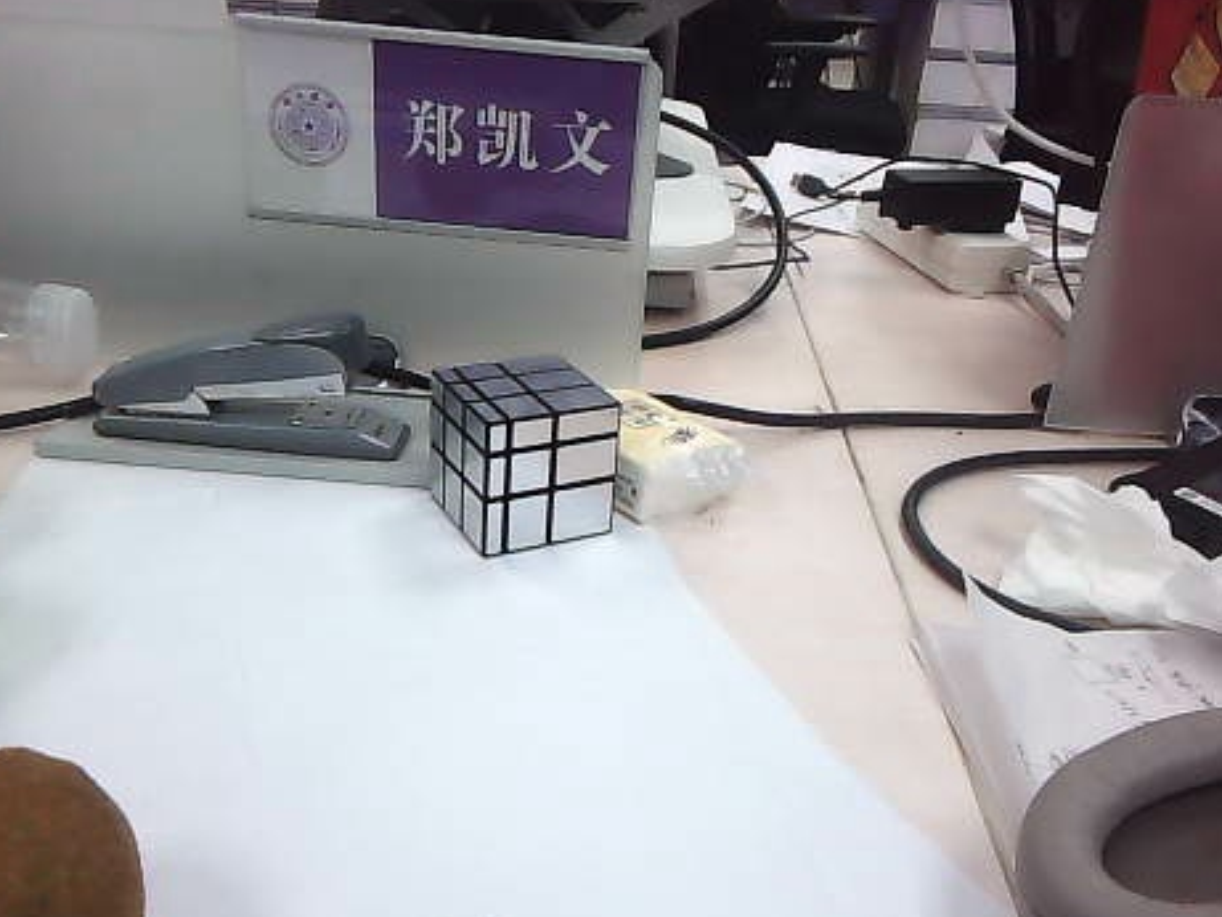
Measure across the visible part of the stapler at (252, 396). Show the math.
True size: about 5.1 cm
Edges: (249, 449), (256, 332)
Apparent size = sqrt((256 - 249)^2 + (449 - 332)^2) = 117 px
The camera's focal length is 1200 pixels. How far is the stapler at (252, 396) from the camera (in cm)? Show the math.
Distance from the camera = focal length * true size / apparent size = 1200 * 5.1 / 117 = 52.3 cm
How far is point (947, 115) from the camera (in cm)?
389.8
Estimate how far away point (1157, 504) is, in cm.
46.0
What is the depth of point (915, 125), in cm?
393.1
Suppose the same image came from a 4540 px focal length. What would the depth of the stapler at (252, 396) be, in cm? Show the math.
Distance from the camera = focal length * true size / apparent size = 4540 * 5.1 / 117 = 197.9 cm
